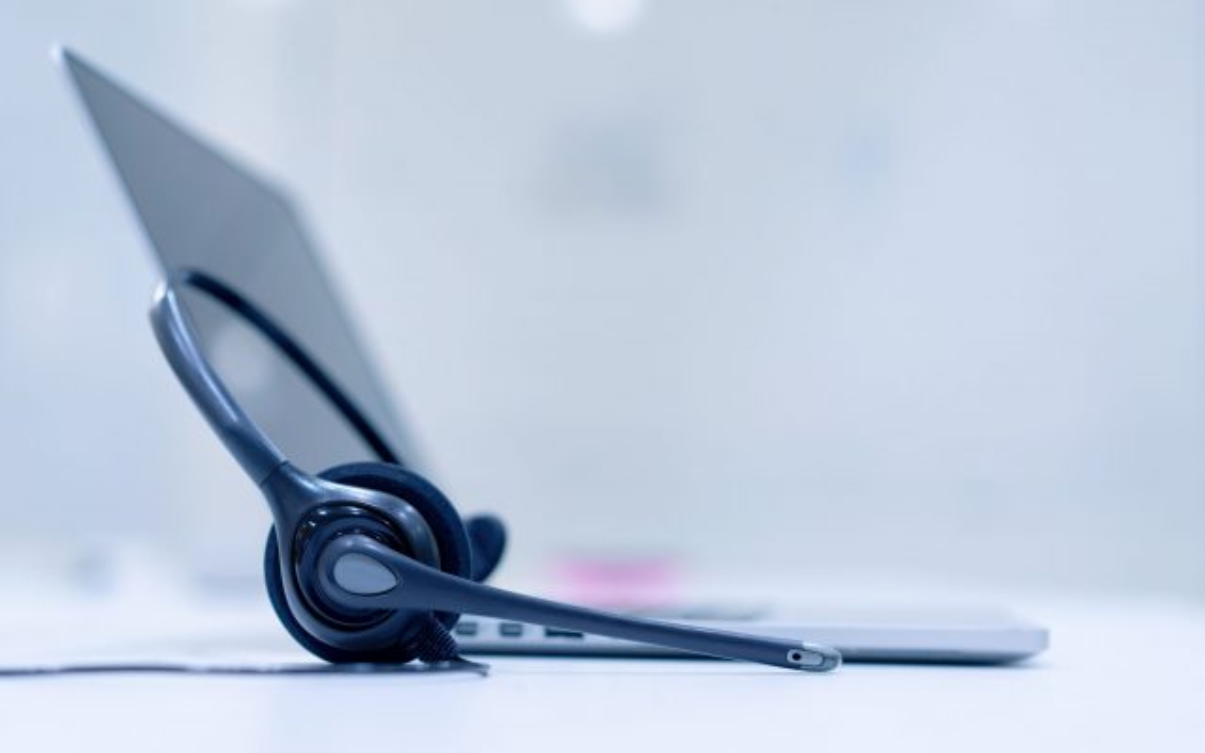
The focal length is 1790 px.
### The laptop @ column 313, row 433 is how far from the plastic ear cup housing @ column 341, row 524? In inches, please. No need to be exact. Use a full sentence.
A string stretched from the plastic ear cup housing @ column 341, row 524 to the laptop @ column 313, row 433 would measure 6 inches.

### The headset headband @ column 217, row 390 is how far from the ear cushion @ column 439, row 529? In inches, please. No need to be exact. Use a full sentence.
A string stretched from the ear cushion @ column 439, row 529 to the headset headband @ column 217, row 390 would measure 3 inches.

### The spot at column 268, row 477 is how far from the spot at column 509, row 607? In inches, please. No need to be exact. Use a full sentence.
A string stretched from the spot at column 509, row 607 to the spot at column 268, row 477 would measure 3 inches.

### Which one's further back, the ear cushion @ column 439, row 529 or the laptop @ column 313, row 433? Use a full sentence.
Of the ear cushion @ column 439, row 529 and the laptop @ column 313, row 433, the more remote from the camera is the laptop.

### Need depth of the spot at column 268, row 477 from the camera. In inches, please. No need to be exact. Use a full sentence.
In this image, the depth of the spot at column 268, row 477 is roughly 20 inches.

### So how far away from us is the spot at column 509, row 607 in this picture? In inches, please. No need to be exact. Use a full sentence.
Judging by eye, the spot at column 509, row 607 is 19 inches from the camera.

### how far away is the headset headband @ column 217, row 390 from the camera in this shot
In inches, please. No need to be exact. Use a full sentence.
The range from the camera to the headset headband @ column 217, row 390 is 20 inches.

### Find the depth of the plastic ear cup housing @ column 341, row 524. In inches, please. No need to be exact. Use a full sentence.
Seen from the camera, the plastic ear cup housing @ column 341, row 524 lies at a depth of 20 inches.

